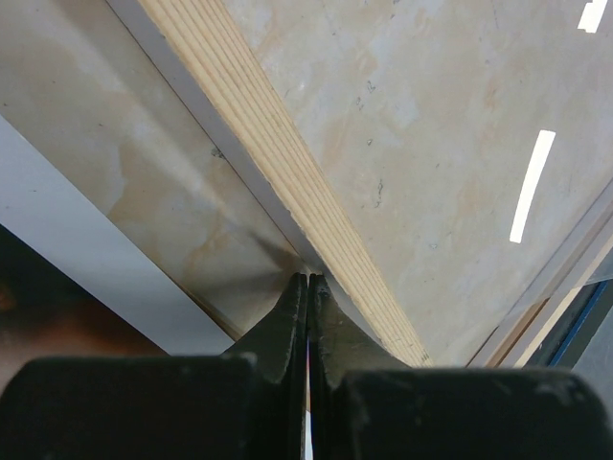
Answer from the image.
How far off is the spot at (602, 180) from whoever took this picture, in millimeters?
About 291 millimeters.
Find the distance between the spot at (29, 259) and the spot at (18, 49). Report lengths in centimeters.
It's about 4.5 centimeters.
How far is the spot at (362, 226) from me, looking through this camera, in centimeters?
Estimated at 16.3 centimeters.
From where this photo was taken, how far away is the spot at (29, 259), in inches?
About 3.7 inches.
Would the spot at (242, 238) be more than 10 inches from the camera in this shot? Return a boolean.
false
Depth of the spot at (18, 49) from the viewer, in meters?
Looks like 0.084 meters.
